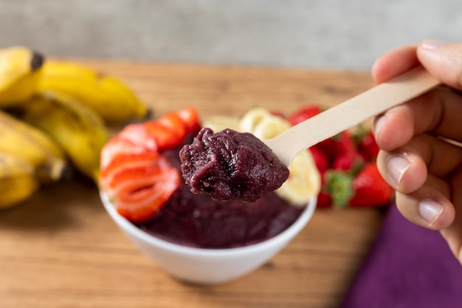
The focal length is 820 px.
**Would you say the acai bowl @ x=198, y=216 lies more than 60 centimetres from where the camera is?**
No

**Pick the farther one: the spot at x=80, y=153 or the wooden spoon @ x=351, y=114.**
The spot at x=80, y=153

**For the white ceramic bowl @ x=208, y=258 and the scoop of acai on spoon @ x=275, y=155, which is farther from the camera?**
The white ceramic bowl

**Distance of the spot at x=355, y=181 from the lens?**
55.8 centimetres

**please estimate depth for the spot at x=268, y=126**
51.0 centimetres

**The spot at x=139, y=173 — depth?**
46.3 centimetres

